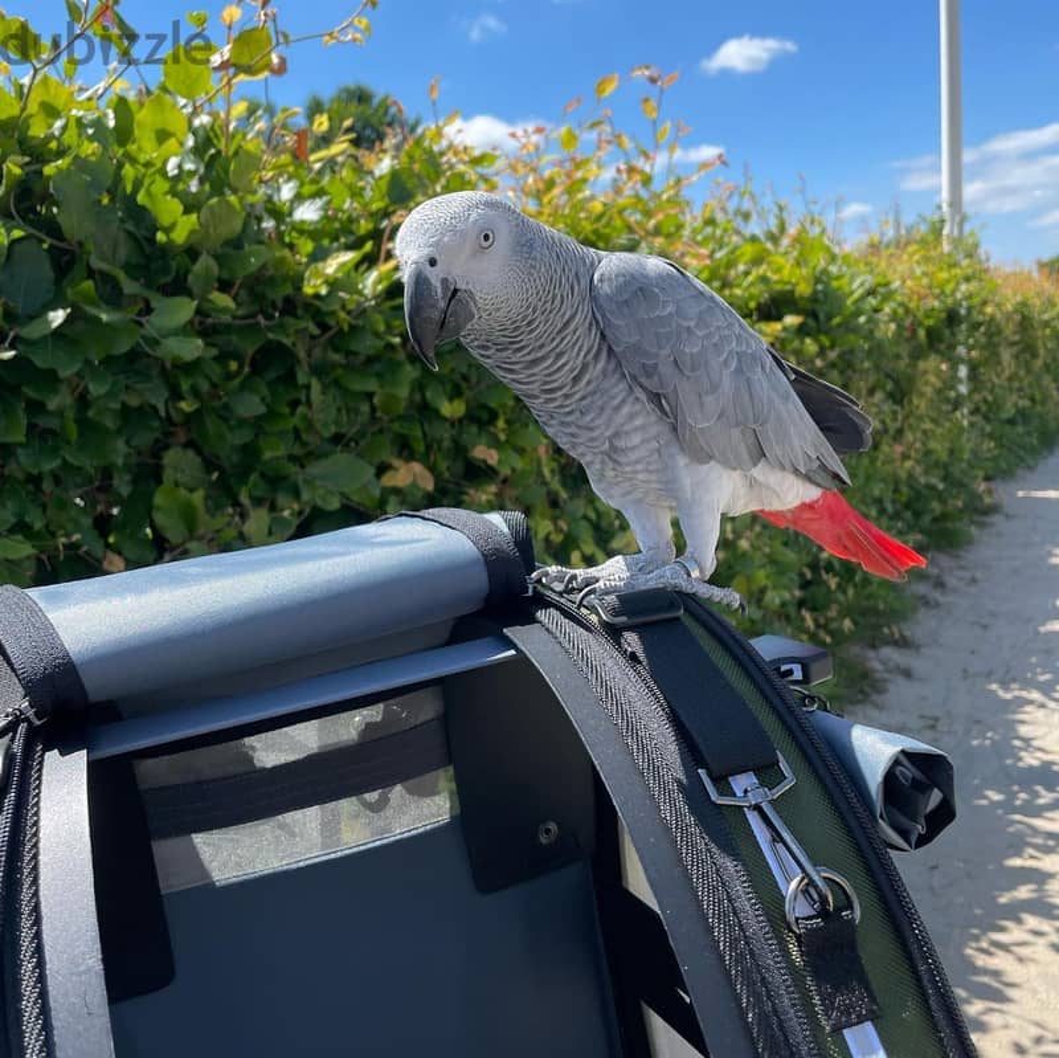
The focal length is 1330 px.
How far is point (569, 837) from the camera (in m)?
0.749
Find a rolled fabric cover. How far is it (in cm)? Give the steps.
Location: (894, 779)
Endpoints: (820, 710), (944, 828)
Span in pixels = √((944 - 820)² + (828 - 710)²) = 171 px
Real span ≈ 7.6 cm
Depth = focal length · real span / span in pixels = 1330 · 7.6 / 171 = 59.1 cm
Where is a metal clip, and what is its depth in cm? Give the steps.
Location: (775, 824)
Endpoints: (703, 768), (833, 906)
Span in pixels = √((833 - 703)² + (906 - 768)²) = 190 px
Real span ≈ 7.6 cm
Depth = focal length · real span / span in pixels = 1330 · 7.6 / 190 = 53.2 cm
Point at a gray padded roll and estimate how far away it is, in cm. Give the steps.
Location: (261, 605)
Endpoints: (66, 641), (483, 566)
Span in pixels = √((483 - 66)² + (641 - 566)²) = 424 px
Real span ≈ 19.0 cm
Depth = focal length · real span / span in pixels = 1330 · 19.0 / 424 = 59.6 cm
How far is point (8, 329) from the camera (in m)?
0.817
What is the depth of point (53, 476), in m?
0.867
